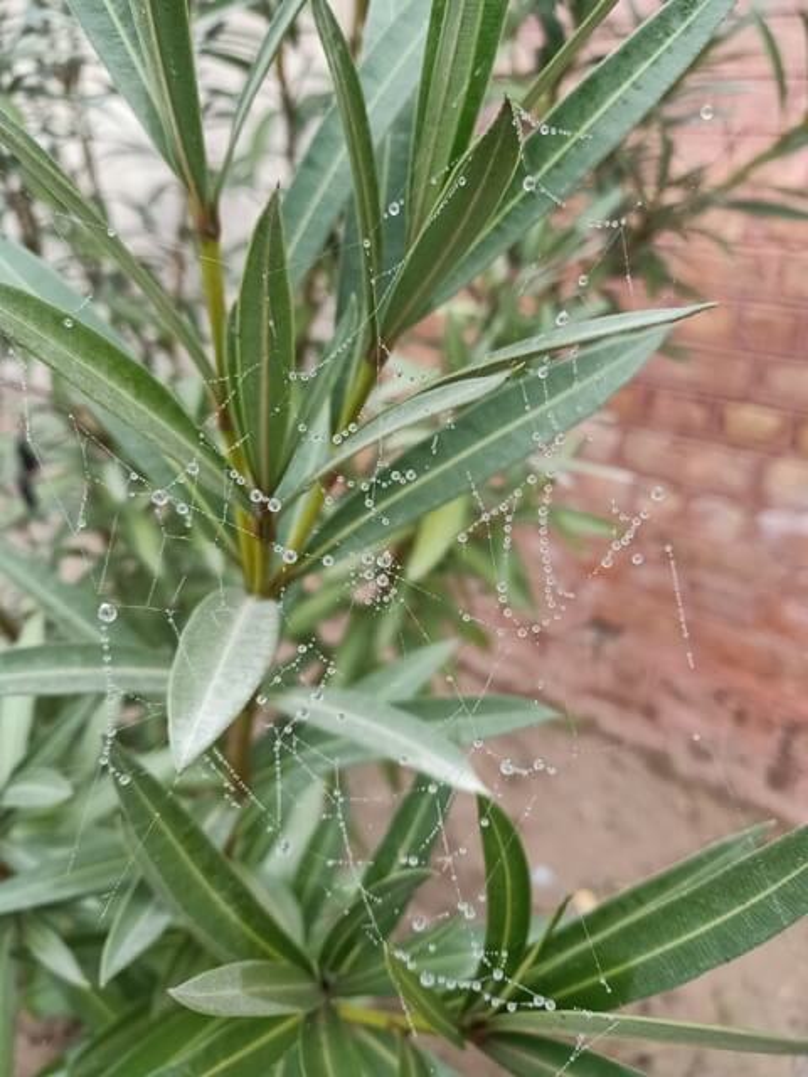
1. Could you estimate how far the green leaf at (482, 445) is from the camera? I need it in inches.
17.8
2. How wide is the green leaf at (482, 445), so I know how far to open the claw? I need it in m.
0.020
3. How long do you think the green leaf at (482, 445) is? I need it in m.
0.120
